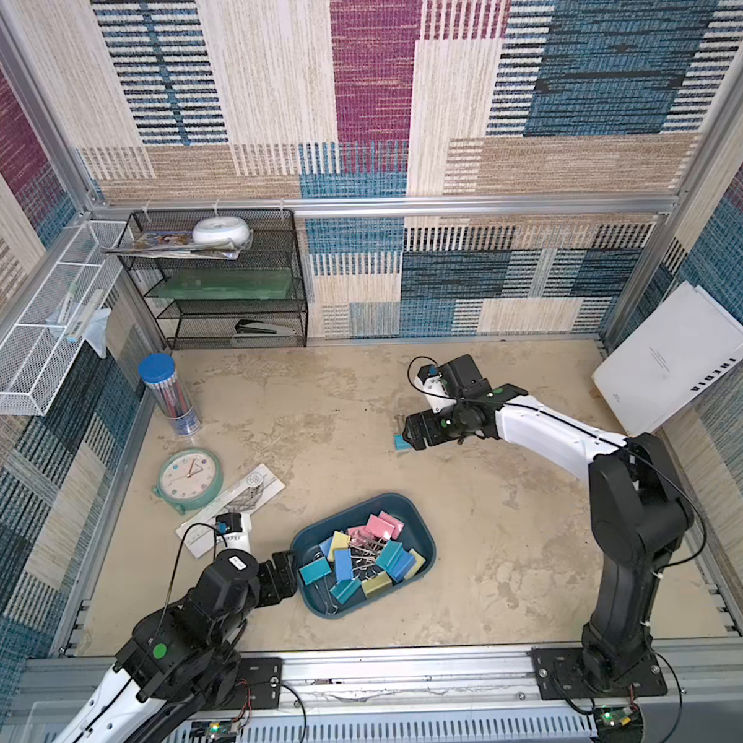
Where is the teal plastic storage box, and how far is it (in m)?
(348, 560), 0.825 m
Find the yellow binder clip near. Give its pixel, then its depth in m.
(374, 584), 0.834 m
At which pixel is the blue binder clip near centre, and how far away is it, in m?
(400, 568), 0.820 m
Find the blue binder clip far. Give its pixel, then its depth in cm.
(343, 560), 82.7 cm
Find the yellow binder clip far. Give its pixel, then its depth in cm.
(340, 540), 84.7 cm
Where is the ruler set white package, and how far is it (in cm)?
(248, 493), 95.5 cm
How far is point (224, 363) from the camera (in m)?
1.191
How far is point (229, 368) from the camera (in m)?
1.178
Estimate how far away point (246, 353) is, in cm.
121.0
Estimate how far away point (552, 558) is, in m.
0.878
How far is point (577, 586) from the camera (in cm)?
84.7
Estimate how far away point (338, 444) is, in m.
1.038
